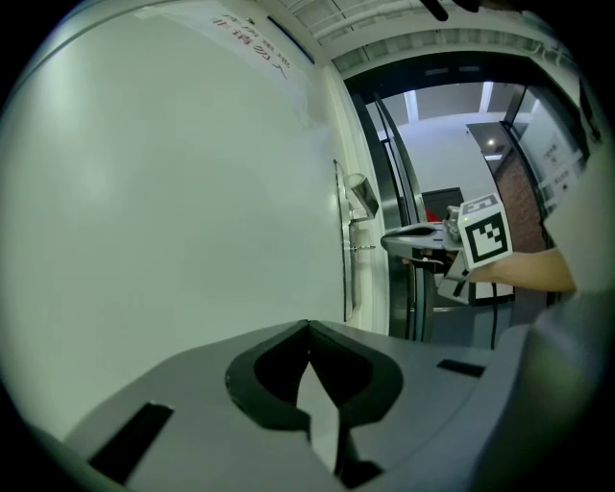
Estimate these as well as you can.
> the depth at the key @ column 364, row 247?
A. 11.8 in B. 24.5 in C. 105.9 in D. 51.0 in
A
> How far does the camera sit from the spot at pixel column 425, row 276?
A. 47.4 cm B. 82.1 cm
A
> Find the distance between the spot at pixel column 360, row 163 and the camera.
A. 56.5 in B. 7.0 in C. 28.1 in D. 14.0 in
D
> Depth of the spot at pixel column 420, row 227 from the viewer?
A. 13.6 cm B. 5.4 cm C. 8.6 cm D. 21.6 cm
D
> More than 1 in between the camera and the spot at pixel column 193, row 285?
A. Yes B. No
A
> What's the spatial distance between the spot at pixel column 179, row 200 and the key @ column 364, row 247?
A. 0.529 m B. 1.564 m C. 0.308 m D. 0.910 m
C
